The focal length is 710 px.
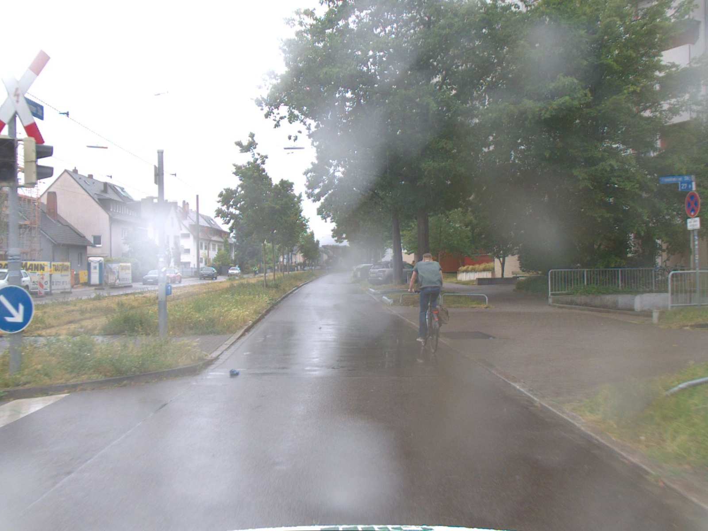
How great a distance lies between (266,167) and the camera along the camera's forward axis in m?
35.4

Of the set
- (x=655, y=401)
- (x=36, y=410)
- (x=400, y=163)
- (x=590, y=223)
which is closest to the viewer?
(x=655, y=401)

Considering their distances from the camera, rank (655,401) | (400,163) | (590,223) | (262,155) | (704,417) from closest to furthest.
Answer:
(704,417) → (655,401) → (590,223) → (400,163) → (262,155)

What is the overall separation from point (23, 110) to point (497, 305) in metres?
19.4

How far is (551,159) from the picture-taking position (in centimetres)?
2824

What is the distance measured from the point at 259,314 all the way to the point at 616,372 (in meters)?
12.7

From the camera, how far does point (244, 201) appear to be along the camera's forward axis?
1374 inches

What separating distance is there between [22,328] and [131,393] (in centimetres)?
165

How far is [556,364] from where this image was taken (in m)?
10.6

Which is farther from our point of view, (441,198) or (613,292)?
(441,198)

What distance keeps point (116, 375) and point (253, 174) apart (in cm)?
2595

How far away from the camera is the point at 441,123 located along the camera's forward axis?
92.3 ft

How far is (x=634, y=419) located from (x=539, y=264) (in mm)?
24558

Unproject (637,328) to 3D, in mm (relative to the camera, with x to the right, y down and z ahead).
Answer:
(6347, 1356, 16122)

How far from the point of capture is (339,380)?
9425 millimetres

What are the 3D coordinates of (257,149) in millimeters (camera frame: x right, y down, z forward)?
(-4770, -5463, 35259)

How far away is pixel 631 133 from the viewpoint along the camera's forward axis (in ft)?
82.8

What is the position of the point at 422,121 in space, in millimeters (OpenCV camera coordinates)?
(2698, -5419, 28206)

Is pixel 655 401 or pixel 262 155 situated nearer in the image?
pixel 655 401

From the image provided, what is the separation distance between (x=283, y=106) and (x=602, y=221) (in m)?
13.7

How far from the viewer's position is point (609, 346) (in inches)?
500

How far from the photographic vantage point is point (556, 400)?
7980 mm

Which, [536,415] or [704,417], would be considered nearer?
[704,417]
